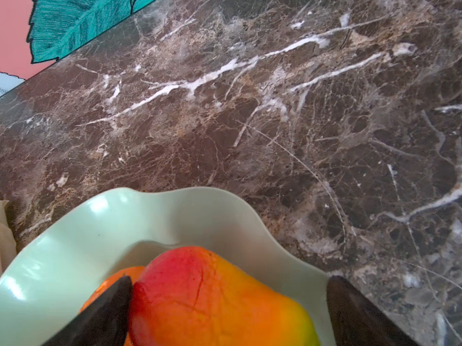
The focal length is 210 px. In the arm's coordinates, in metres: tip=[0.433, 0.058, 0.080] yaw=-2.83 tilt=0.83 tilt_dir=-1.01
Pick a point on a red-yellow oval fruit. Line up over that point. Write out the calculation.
Red-yellow oval fruit: at (198, 303)
Going straight down, the gripper lands at: (253, 269)
Error right in the image: about -0.008 m
Error up in the image: about -0.004 m
Image right, in the arm's axes = (cos(yaw), sin(yaw)) = (cos(-2.83), sin(-2.83)) = (-0.952, -0.307)
Image up, in the arm's axes = (-sin(yaw), cos(yaw)) = (0.307, -0.952)
Move = error right * image right + error up * image up = -0.008 * (-0.952, -0.307) + (-0.004) * (0.307, -0.952) = (0.006, 0.006) m
New position = tip + move = (0.433, 0.058) + (0.006, 0.006) = (0.439, 0.064) m
Length of the move = sqrt(0.006^2 + 0.006^2) = 0.008 m
Lined up before the move (within 0.02 m)? 0.008 < 0.02, so yes
